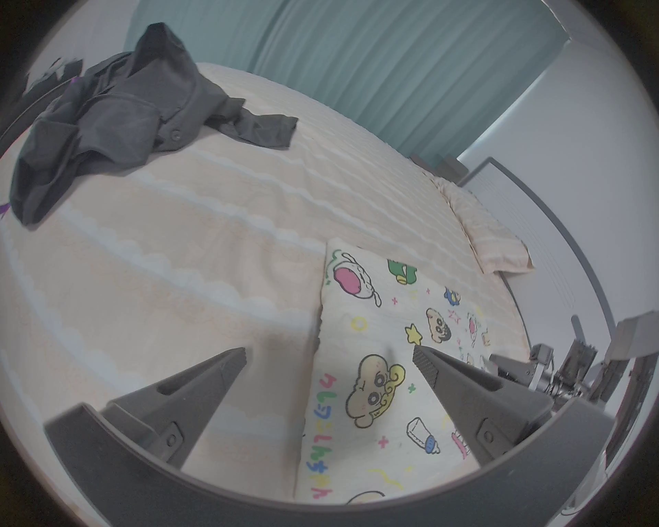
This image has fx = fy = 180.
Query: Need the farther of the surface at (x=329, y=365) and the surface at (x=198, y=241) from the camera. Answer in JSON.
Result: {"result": "surface at (x=198, y=241)"}
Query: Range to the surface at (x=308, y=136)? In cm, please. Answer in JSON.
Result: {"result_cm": 35.3}
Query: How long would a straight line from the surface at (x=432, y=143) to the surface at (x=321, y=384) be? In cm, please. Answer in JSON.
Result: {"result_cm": 181.8}
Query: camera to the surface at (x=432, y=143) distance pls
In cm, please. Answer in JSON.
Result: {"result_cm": 121.8}
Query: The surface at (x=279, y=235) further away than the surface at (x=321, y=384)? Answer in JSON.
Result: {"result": true}
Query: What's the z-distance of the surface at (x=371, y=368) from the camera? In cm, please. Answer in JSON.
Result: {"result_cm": 10.1}
